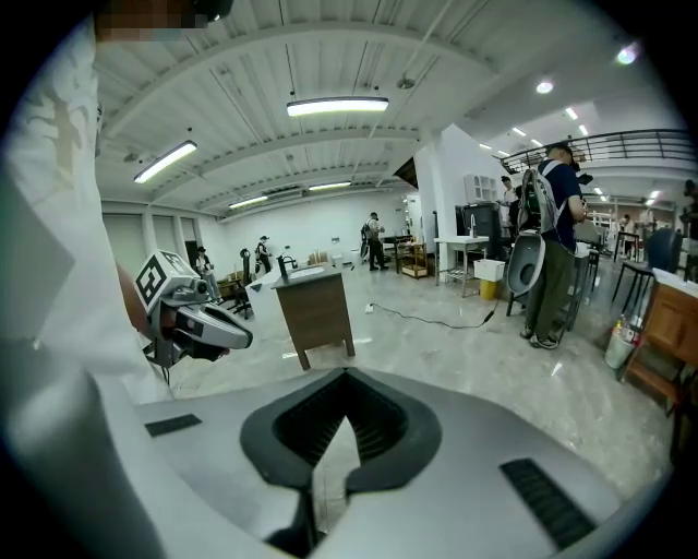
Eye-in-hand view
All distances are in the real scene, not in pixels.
**What is the Euclidean distance between point [285, 276] and point [328, 281]? Round it.**
0.4 m

**What's the 3D distance point [476, 304] to point [480, 353]? Round it.**
1.0 m

**Point [409, 299] vs point [285, 276]: is the first one nearer the camera? True or false?**
false

**If I'm looking through this camera, how far away is point [481, 261]? Round it.**
1.8 m

**Along the viewing direction, how far away is point [476, 304]? Round it.**
1.8 m

**At what distance from the camera does point [480, 353] appear? Round it.**
1.1 m

